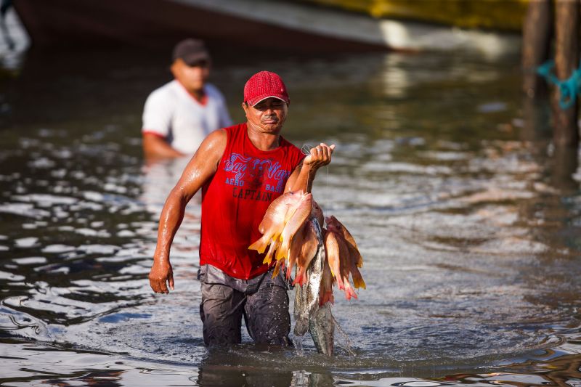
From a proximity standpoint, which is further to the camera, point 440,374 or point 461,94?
point 461,94

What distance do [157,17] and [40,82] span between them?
313 inches

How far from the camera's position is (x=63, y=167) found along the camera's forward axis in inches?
939

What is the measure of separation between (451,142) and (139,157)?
4.87 metres

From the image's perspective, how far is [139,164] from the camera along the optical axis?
24328 mm

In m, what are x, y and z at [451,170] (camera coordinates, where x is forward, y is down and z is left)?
(23.92, -0.29, -1.99)

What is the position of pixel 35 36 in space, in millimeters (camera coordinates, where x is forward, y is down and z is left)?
(47000, -3817, 6211)

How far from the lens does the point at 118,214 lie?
19.5 metres

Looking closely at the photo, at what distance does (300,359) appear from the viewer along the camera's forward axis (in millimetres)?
11695

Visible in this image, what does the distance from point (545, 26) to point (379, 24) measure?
1354 centimetres

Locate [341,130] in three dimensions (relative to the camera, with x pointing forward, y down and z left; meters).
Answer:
(29.11, -0.95, -0.77)

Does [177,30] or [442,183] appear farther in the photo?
[177,30]

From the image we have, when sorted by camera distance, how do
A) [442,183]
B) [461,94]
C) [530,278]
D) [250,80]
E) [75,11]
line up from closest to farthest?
[250,80] < [530,278] < [442,183] < [461,94] < [75,11]

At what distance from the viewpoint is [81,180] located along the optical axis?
2253 centimetres

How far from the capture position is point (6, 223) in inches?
730

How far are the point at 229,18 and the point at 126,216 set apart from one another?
27065 millimetres

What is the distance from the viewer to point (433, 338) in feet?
42.1

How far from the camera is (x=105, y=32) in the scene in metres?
46.2

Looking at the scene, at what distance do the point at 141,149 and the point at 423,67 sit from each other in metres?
17.8

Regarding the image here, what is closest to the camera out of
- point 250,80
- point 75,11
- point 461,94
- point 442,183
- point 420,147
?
point 250,80

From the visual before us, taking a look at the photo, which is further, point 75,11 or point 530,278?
point 75,11

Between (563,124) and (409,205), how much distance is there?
5877mm

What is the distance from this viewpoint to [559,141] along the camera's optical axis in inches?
1024
